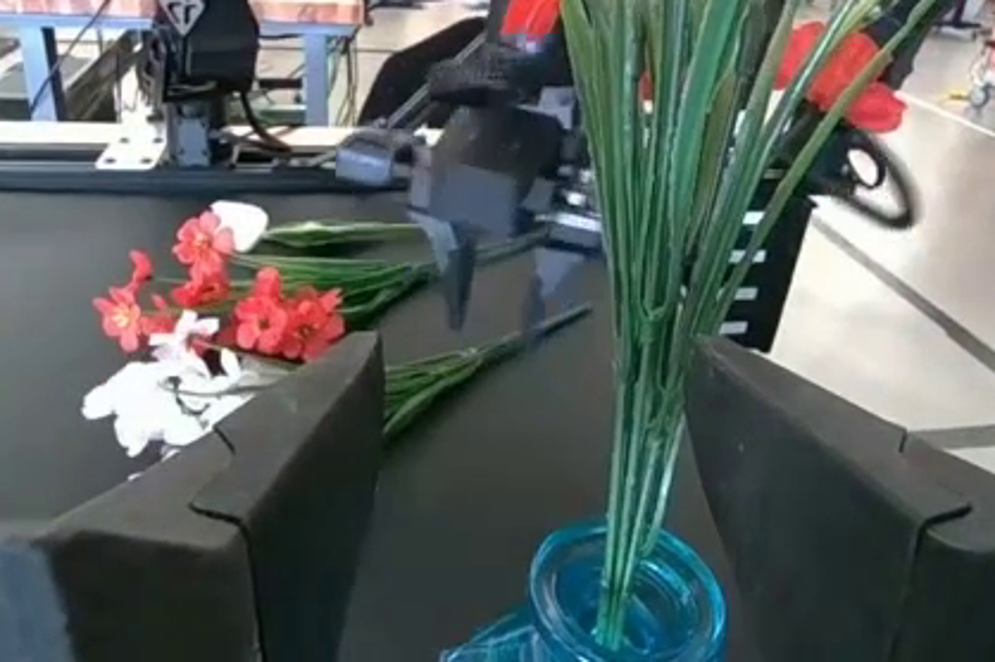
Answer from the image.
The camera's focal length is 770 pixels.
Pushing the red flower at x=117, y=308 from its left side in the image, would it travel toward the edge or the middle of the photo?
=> the middle
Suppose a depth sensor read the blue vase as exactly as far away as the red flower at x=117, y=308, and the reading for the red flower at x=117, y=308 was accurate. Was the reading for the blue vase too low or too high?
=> too high
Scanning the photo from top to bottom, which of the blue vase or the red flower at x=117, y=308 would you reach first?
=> the red flower
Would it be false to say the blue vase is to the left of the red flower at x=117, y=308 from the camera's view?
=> yes
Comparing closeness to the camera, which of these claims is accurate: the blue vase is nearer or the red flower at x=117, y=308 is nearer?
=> the blue vase is nearer
